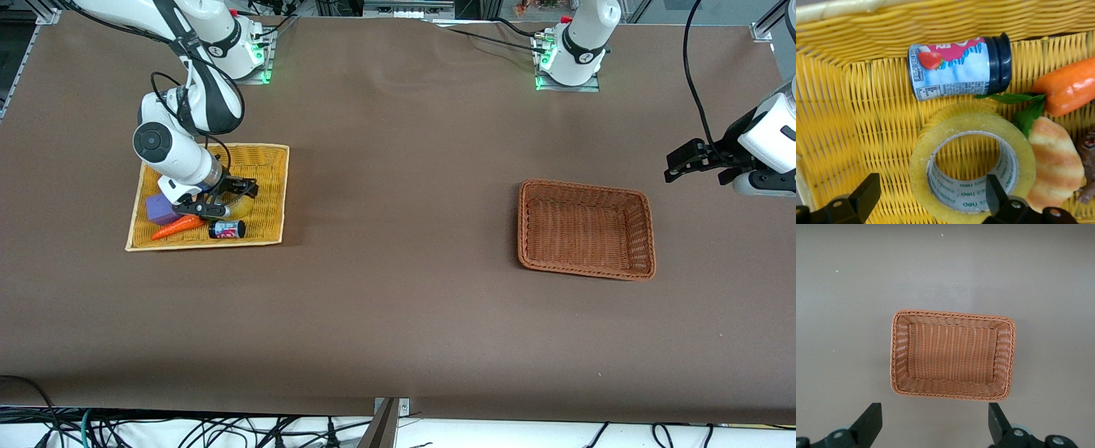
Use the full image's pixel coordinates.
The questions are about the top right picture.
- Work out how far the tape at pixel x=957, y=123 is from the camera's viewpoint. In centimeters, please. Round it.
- 15 centimeters.
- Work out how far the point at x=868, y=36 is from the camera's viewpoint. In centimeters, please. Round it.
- 14 centimeters.
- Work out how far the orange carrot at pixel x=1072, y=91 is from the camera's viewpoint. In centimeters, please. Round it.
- 15 centimeters.
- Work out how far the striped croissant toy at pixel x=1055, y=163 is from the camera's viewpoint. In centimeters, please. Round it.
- 17 centimeters.
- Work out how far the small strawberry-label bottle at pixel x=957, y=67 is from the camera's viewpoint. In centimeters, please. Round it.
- 14 centimeters.
